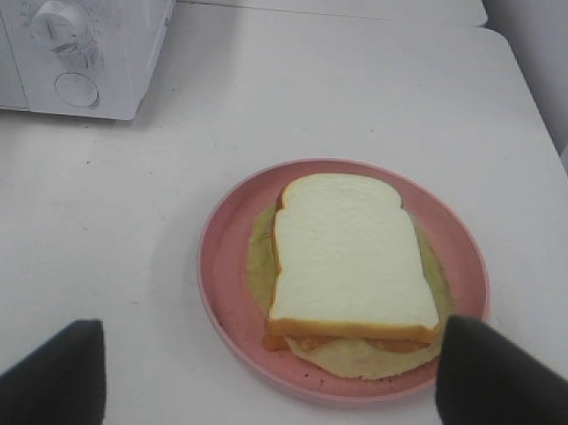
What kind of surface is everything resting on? A plain, whitish flat surface
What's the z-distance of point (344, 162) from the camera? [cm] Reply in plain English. The depth of point (344, 162) is 48.3 cm.
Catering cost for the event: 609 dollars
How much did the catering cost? 609 dollars
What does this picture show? A sandwich topped with a slice of white bread sits on a round pink plate on a pale surface, with part of a grey object with round knob-like parts at the upper left and the dark gripper tips at the bottom.
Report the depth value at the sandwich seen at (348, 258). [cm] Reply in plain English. Measured from the camera, the sandwich seen at (348, 258) is 39.5 cm away.
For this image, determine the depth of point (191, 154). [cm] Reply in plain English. Point (191, 154) appears at a camera distance of 52.0 cm.
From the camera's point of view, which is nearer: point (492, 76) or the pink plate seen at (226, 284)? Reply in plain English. Of point (492, 76) and the pink plate seen at (226, 284), the shallower in depth is the pink plate seen at (226, 284).
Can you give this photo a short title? Sandwich on a Pink Plate
